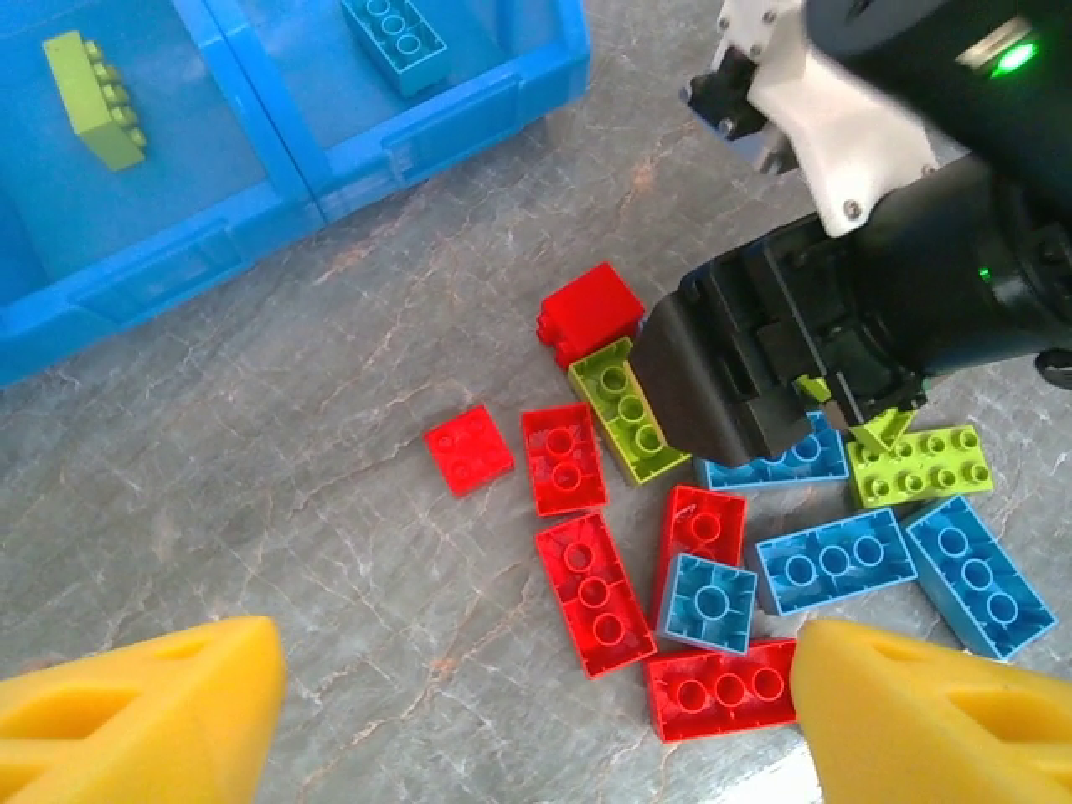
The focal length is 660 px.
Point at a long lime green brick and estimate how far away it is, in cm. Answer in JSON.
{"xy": [103, 118], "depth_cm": 33.3}
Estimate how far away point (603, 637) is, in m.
0.279
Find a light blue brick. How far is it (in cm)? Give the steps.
Location: (968, 578)
Edge pixels: (936, 607), (1006, 554)
Size in pixels = √((1006 - 936)² + (607 - 554)²) = 88 px
Actual size ≈ 3.7 cm
Distance = focal length · actual size / size in pixels = 660 · 3.7 / 88 = 27.8 cm
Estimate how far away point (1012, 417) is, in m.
0.325
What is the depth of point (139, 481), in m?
0.315
